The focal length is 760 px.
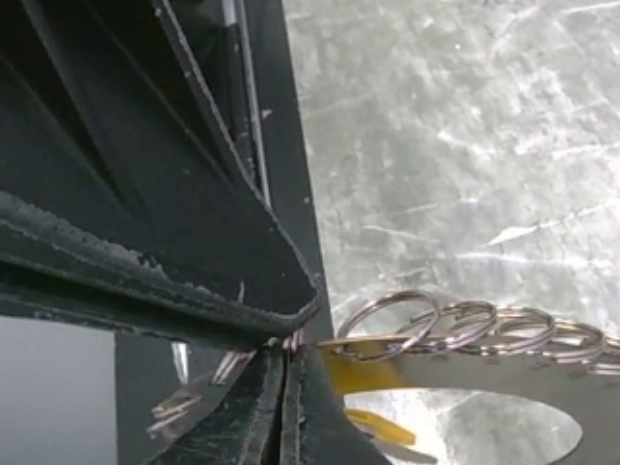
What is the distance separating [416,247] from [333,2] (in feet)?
0.75

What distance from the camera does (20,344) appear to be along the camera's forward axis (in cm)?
55.4

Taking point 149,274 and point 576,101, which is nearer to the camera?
point 149,274

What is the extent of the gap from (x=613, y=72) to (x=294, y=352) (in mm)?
376

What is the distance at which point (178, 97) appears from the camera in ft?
0.43

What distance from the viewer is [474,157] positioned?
18.27 inches

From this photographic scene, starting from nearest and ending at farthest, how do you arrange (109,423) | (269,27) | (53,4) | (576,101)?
(53,4) < (576,101) < (109,423) < (269,27)

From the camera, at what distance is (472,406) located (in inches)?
15.49

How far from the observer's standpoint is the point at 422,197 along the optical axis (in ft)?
1.53

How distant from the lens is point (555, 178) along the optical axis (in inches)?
17.11

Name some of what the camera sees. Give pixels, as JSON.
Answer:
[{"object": "keyring", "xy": [551, 392]}]

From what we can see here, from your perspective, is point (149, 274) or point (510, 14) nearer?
point (149, 274)

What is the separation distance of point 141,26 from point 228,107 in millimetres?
446

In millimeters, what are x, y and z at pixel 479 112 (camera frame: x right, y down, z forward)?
(106, -74, 477)

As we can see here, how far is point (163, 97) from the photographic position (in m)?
0.13

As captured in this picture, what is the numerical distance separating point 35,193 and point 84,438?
1.368 ft

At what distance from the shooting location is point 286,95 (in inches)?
22.12

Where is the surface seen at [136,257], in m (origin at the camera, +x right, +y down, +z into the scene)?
(-0.027, 0.004, 0.116)
